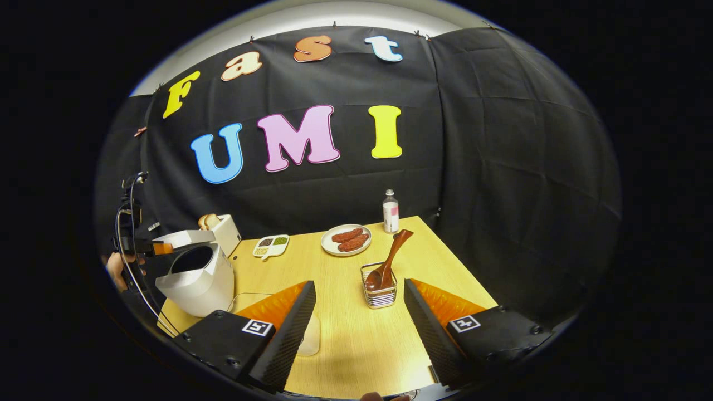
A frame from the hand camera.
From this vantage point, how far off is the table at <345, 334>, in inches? About 11.8 in.
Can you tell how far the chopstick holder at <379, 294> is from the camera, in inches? Approximately 13.8 in.
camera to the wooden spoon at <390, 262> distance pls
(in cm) Looks like 39.1 cm.
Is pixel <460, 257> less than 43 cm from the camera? No
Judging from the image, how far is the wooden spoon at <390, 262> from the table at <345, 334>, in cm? Estimated: 22.7 cm.
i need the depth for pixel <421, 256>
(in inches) Roughly 21.1 in from the viewpoint.
